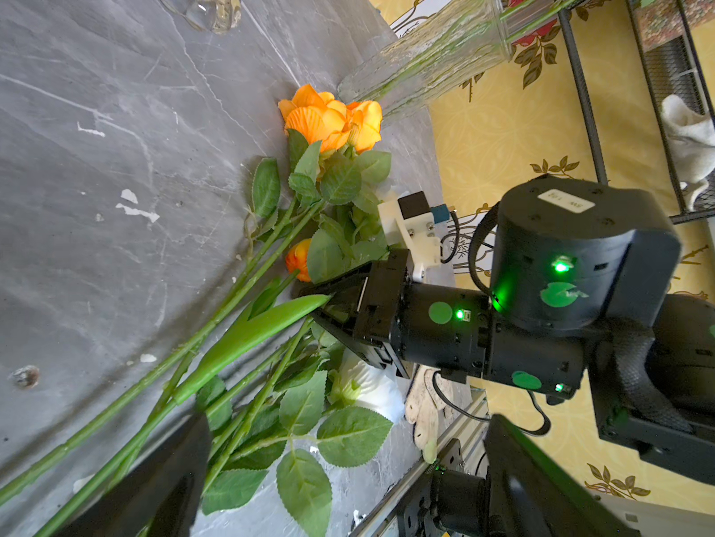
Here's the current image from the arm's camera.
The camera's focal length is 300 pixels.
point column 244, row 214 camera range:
9.8 in
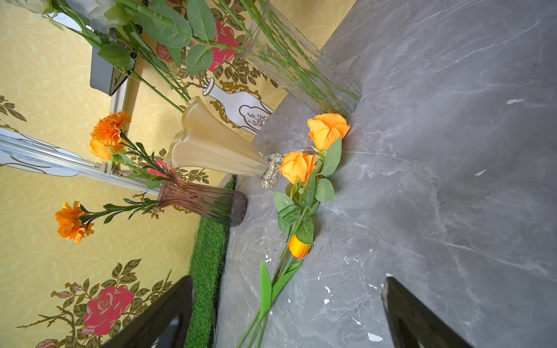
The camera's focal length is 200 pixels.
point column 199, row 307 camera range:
21.3 in
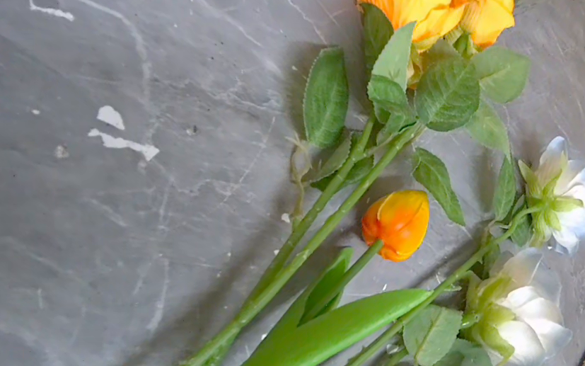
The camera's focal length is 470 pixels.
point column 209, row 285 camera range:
8.8 in
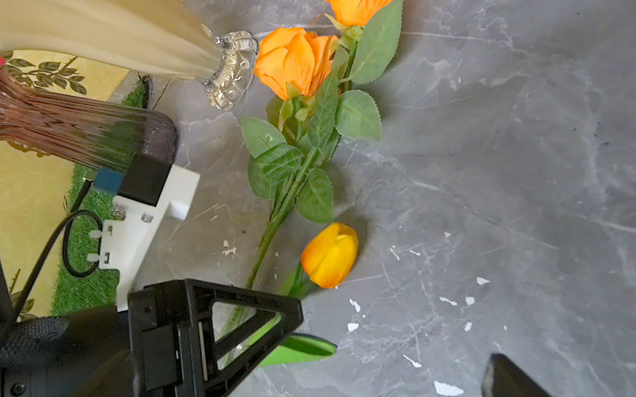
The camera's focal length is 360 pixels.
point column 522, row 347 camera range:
7.8 in
